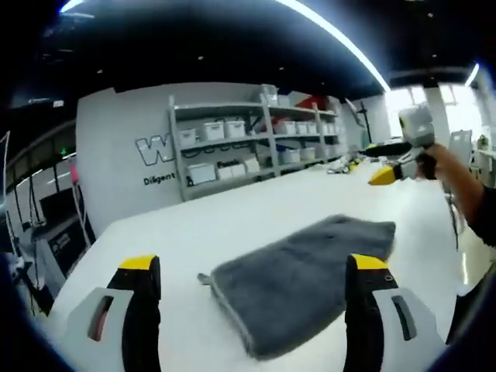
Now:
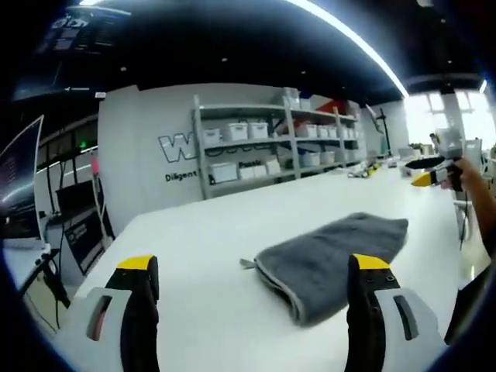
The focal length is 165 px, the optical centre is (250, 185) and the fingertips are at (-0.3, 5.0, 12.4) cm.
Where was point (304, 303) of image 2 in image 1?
[255, 336]
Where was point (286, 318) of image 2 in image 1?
[240, 349]
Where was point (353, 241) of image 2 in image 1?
[330, 252]
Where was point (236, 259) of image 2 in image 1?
[196, 272]
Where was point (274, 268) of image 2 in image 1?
[229, 289]
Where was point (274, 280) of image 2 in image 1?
[226, 305]
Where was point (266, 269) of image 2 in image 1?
[220, 290]
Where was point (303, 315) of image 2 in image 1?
[254, 351]
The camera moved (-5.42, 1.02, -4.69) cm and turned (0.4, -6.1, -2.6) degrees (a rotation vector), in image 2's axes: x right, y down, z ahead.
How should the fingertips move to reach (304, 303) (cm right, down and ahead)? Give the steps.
Match in image 1: (255, 336)
Lens distortion: too large to triangulate
Depth by eye ≈ 15.5 cm
Right of the camera ≈ 6.5 cm
Down from the camera ≈ 14.3 cm
Offset = (right, down, depth) - fingertips = (6.5, 14.3, 15.5) - (-0.3, 5.0, 12.4) = (6.8, 9.3, 3.1) cm
Between the fingers? no
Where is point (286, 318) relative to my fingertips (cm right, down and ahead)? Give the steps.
Match in image 1: (240, 349)
Lens distortion: too large to triangulate
Depth by eye ≈ 16.4 cm
Right of the camera ≈ 4.7 cm
Down from the camera ≈ 17.7 cm
Offset = (right, down, depth) - fingertips = (4.7, 17.7, 16.4) - (-0.3, 5.0, 12.4) = (5.0, 12.7, 4.0) cm
Between the fingers? no
